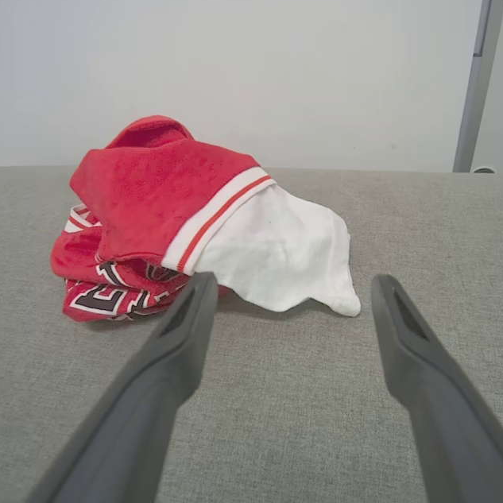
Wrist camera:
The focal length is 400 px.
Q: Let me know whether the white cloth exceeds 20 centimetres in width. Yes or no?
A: no
